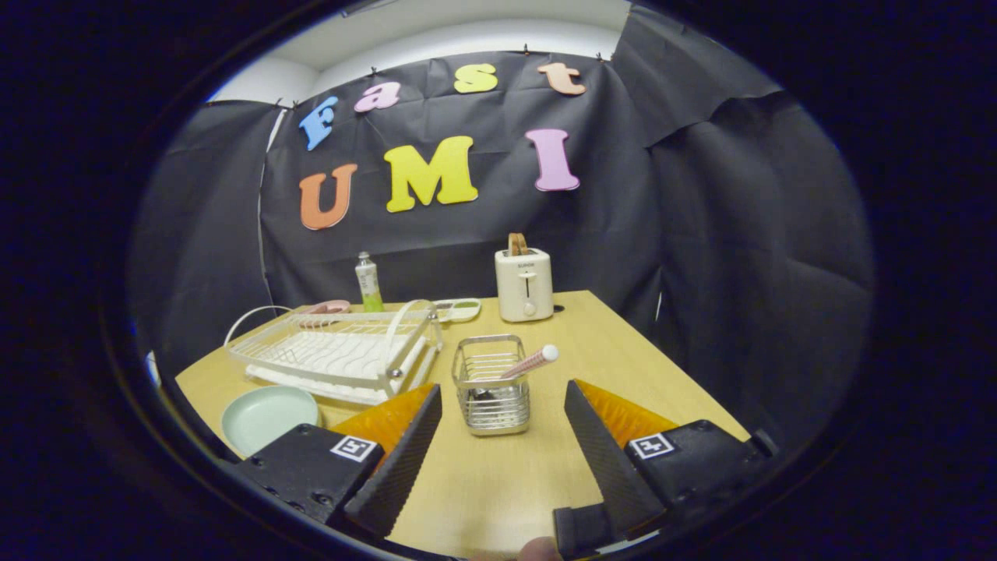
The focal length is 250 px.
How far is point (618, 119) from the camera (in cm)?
68.3
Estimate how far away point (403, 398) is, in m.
0.119
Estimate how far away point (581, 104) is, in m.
0.674
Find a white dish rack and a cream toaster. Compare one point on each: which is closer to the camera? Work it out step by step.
White dish rack: at (347, 363), depth ≈ 37.6 cm
Cream toaster: at (520, 269), depth ≈ 48.5 cm
Comparison: 37.6 < 48.5
Answer: white dish rack
